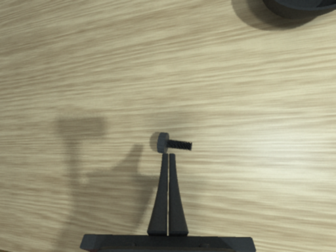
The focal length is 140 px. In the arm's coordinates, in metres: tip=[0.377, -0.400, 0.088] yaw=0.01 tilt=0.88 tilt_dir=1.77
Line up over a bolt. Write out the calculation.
Bolt: at (171, 143)
Spot straight below the gripper: (181, 149)
Offset right in the image ≈ -0.012 m
Offset up in the image ≈ 0.008 m
Image right, in the arm's axes = (cos(yaw), sin(yaw)) = (cos(0.01), sin(0.01)) = (1.000, 0.010)
Image up, in the arm's axes = (-sin(yaw), cos(yaw)) = (-0.010, 1.000)
Move = offset right × image right + offset up × image up = -0.012 × (1.000, 0.010) + 0.008 × (-0.010, 1.000) = (-0.012, 0.008) m
Target = tip + move = (0.377, -0.400) + (-0.012, 0.008) = (0.365, -0.392) m
Distance to move = √((-0.012)² + 0.008²) = 0.014 m
Lined up to begin with (within 0.02 m)? 0.014 < 0.02, so yes
